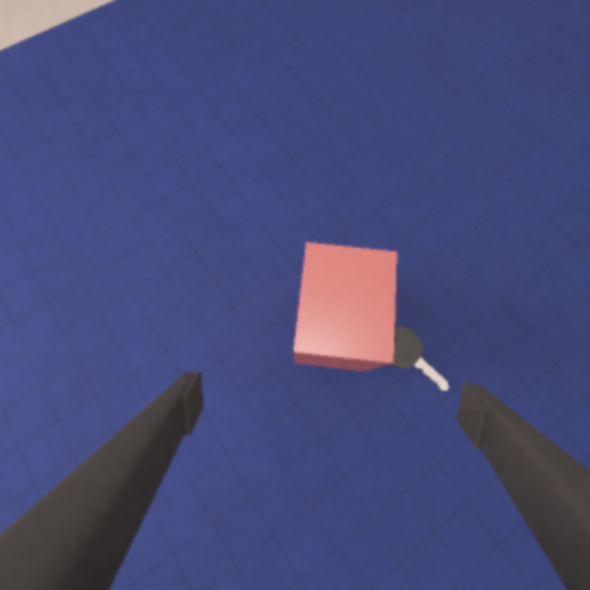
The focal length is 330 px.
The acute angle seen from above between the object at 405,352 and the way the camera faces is 35°.
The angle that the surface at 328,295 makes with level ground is 0°.
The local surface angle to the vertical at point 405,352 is 90°.
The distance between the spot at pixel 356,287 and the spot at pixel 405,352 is 3.5 inches.
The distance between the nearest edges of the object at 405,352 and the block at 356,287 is 0.4 inches.
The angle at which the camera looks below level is 74°.
